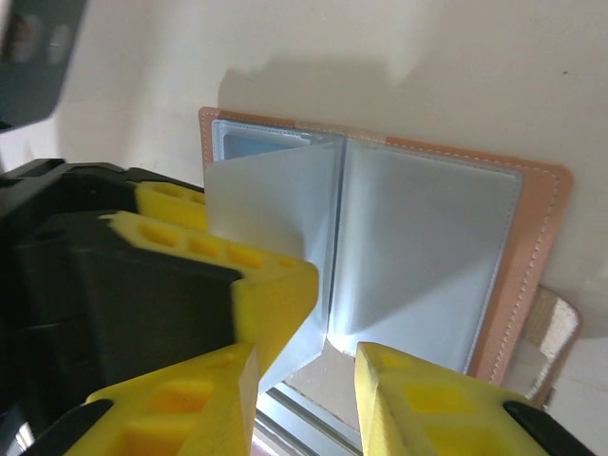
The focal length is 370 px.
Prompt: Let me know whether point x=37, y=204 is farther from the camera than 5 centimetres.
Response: yes

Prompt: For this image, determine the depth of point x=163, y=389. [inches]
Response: about 2.7 inches

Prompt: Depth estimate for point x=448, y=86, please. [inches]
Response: about 4.7 inches

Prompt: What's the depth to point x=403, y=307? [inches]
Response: about 5.6 inches

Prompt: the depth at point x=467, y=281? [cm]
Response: about 12.5 centimetres

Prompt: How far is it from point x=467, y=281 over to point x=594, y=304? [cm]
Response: about 3.6 centimetres

